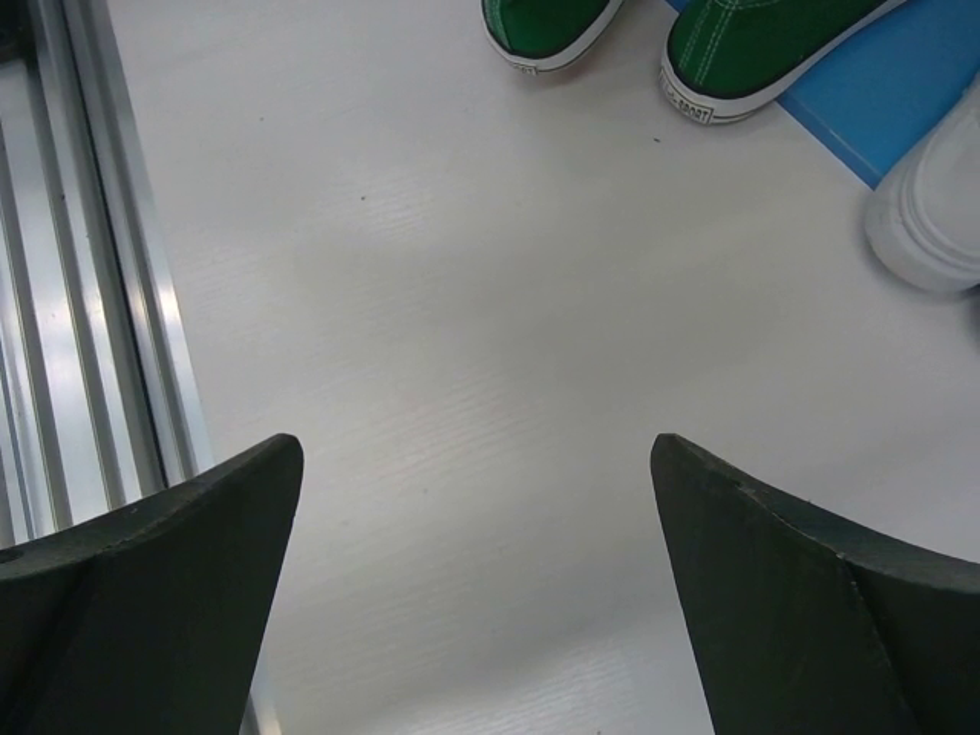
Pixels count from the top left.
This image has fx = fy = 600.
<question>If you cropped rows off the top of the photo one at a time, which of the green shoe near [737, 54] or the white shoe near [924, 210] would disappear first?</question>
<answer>The green shoe.</answer>
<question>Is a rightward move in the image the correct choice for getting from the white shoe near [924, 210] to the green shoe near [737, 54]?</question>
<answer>No.</answer>
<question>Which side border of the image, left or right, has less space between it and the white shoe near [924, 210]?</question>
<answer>Right.</answer>
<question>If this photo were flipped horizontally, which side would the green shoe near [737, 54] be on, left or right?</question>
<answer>Left.</answer>
